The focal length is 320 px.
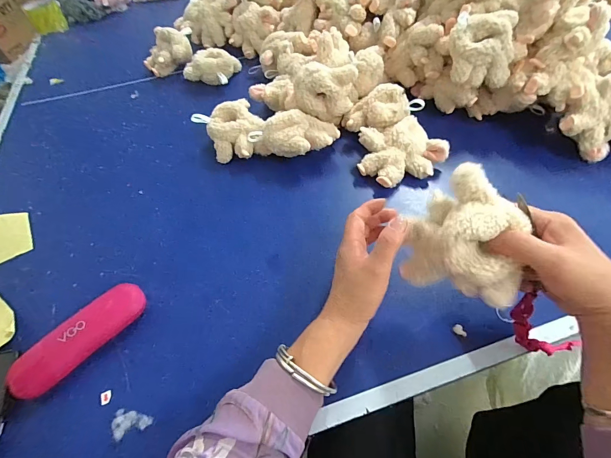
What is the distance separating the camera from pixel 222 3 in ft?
2.365

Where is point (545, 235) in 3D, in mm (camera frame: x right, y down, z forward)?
(216, 6, 289)

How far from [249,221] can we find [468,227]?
1.025 feet

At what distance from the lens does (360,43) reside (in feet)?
2.009

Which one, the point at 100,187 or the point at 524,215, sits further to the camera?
the point at 100,187

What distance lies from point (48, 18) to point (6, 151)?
52.8cm

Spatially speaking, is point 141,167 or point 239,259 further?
point 141,167

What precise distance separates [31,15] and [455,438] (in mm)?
1521

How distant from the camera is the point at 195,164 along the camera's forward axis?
21.99 inches

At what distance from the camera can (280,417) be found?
27.8 centimetres

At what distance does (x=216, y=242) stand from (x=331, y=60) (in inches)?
14.00

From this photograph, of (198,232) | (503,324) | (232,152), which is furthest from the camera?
(232,152)

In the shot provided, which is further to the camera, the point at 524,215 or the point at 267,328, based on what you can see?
the point at 267,328

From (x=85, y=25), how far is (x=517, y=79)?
112.3 cm

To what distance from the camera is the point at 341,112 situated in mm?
542

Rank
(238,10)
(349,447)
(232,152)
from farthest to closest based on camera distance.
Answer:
(238,10), (232,152), (349,447)

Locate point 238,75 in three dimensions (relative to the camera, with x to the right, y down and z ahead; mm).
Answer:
(-148, -342, 717)

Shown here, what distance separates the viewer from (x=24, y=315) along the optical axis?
0.415 m

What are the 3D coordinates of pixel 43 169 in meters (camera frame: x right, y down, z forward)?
(-0.482, -0.110, 0.592)

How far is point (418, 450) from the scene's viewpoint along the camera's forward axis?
2.529 ft

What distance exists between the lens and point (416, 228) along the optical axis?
322 mm

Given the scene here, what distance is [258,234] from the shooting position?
47.4 cm

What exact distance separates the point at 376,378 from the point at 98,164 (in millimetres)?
582
